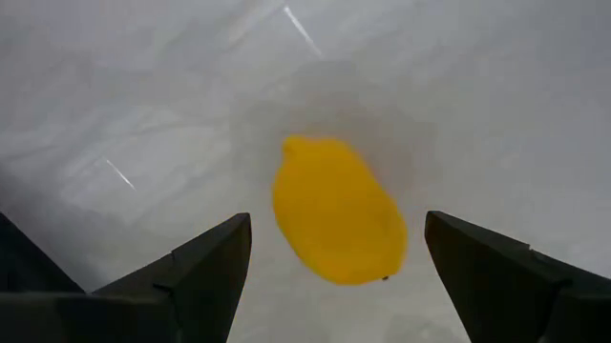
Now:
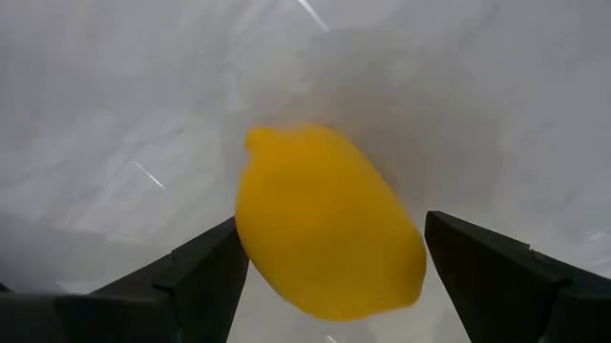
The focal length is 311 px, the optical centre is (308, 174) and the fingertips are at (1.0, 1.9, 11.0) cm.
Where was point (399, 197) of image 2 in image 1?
[390, 195]
